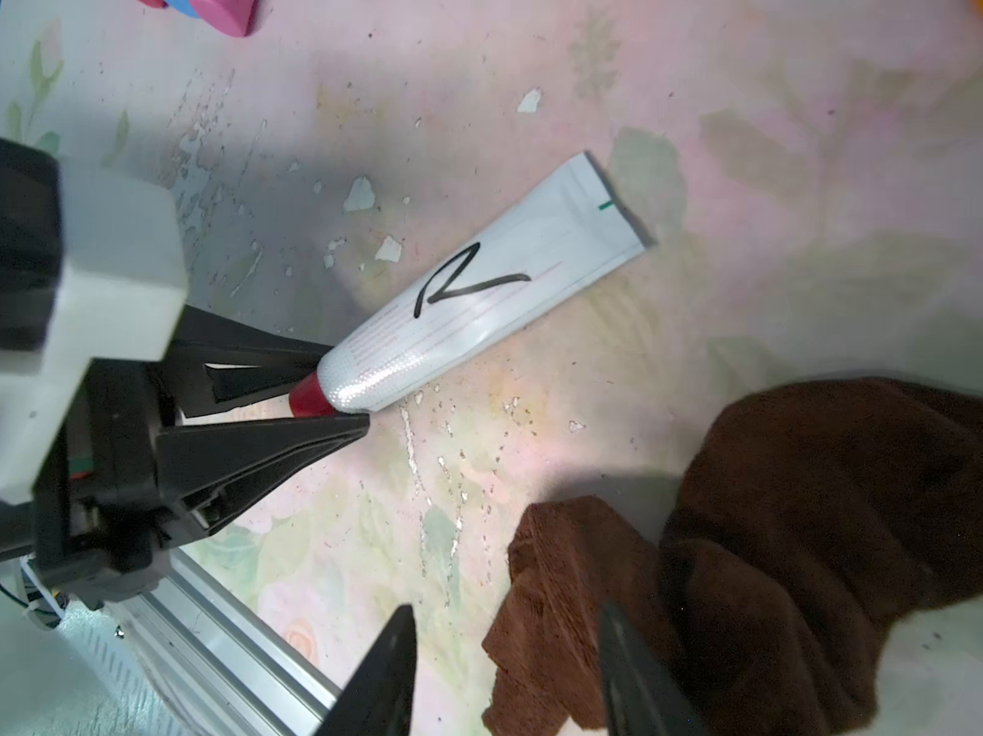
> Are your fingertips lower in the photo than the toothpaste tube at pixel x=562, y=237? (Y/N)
Y.
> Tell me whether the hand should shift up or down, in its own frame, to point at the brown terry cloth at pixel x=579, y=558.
Move the gripper down.
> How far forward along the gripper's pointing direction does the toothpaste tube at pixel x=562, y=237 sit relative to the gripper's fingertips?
I'd say 12.3 centimetres.
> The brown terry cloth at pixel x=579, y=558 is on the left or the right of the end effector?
Right, I think.
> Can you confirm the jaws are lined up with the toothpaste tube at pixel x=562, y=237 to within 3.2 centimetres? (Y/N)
N.
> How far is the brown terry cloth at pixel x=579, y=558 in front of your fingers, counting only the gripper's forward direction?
The brown terry cloth at pixel x=579, y=558: 3.9 centimetres.
